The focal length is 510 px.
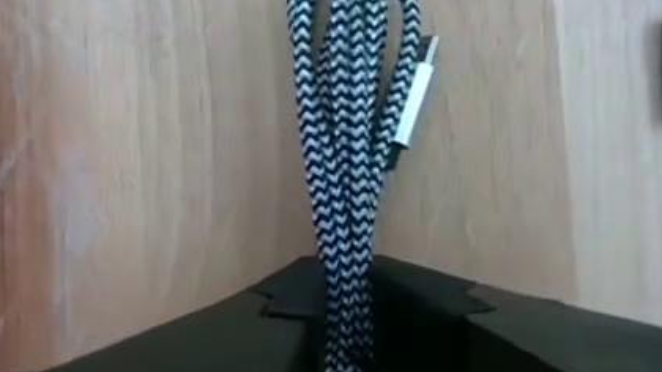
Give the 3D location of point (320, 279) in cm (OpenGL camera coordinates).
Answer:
(-0.2, -1.5, -8.3)

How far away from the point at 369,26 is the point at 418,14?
1.1 cm

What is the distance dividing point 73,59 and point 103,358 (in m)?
0.07

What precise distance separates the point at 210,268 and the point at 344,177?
32mm

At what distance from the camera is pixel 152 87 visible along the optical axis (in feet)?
0.32

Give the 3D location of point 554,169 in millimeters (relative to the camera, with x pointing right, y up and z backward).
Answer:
(45, 3, -106)

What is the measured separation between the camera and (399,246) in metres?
0.10

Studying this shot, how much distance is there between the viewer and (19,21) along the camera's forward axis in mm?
96

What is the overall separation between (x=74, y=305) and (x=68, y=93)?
0.137 feet

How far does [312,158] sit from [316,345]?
4.1 cm

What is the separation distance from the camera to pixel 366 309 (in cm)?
9.1

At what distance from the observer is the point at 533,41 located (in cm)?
10.6

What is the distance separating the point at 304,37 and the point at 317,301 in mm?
53

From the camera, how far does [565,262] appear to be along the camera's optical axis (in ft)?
0.35

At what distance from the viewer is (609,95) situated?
0.11 metres

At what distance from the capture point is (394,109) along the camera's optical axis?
3.93 inches

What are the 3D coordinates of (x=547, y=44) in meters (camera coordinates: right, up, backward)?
(0.044, 0.029, -0.106)

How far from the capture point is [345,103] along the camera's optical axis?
0.316ft
